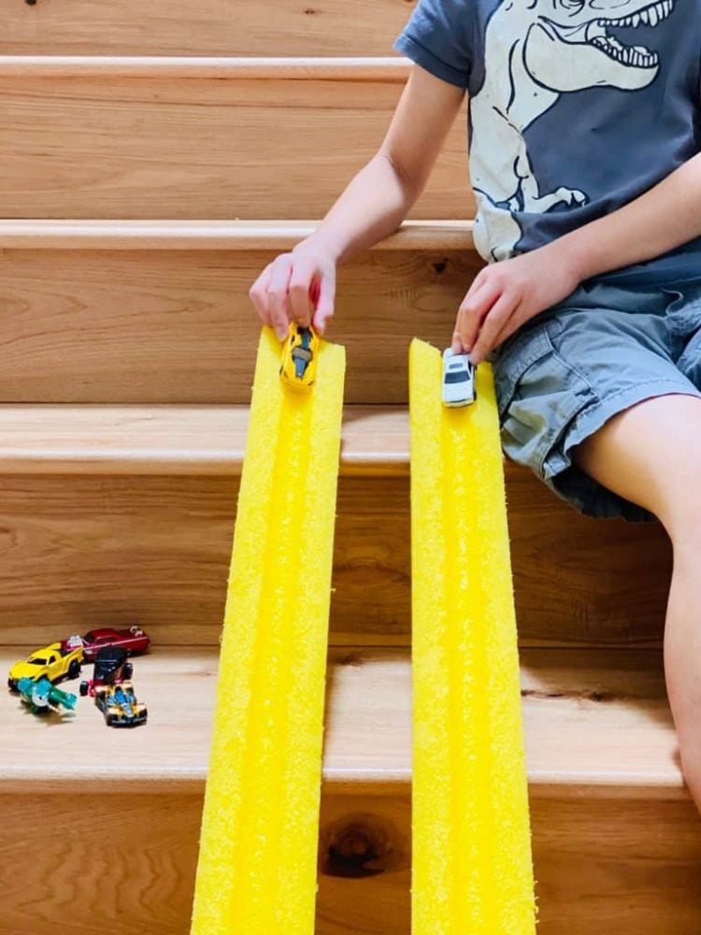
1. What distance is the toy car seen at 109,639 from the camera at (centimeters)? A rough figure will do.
134cm.
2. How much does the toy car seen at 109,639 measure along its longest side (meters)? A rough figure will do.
I'd put the toy car seen at 109,639 at 0.08m.
